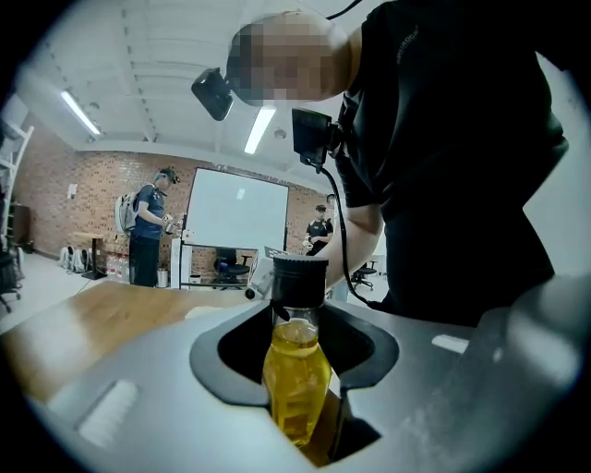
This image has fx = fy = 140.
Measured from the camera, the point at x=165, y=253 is 2.032 metres away.
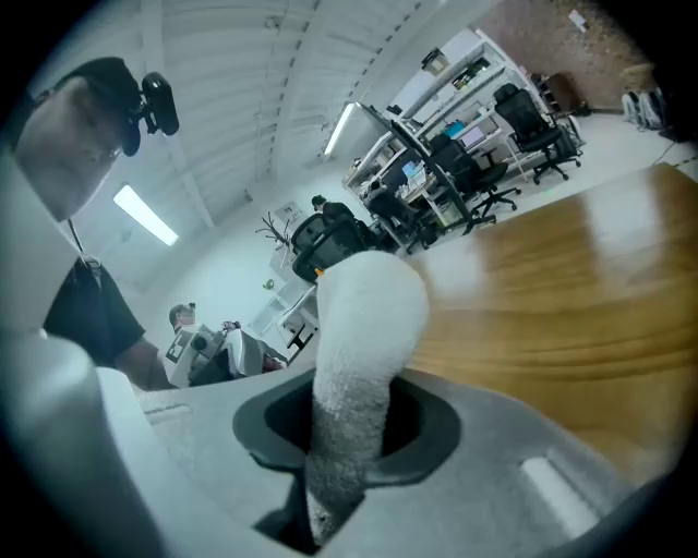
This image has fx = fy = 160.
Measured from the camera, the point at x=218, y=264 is 2.370 metres away.
